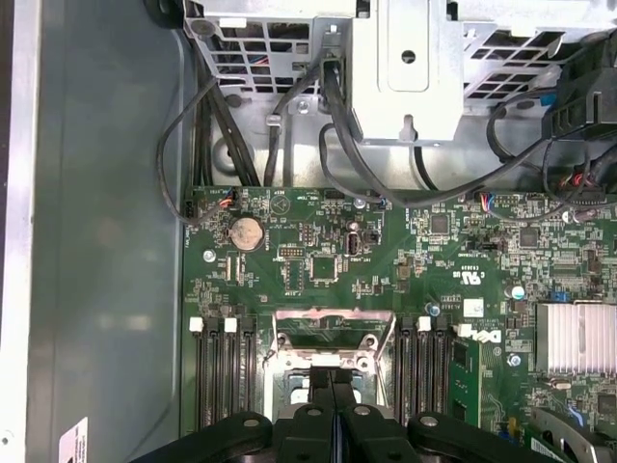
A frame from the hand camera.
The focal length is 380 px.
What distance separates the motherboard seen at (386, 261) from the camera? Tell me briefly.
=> Roughly 9.6 in from the viewpoint.
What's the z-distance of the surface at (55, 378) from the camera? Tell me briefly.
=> Roughly 4.5 in from the viewpoint.
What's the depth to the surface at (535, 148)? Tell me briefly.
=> Maybe 8.9 in.
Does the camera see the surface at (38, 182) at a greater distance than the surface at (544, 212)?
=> No
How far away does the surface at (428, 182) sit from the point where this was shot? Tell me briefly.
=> Approximately 9.7 in.
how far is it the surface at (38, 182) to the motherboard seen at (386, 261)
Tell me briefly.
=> Around 7.5 in.
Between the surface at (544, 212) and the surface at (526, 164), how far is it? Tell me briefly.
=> That's roughly 1.3 in.
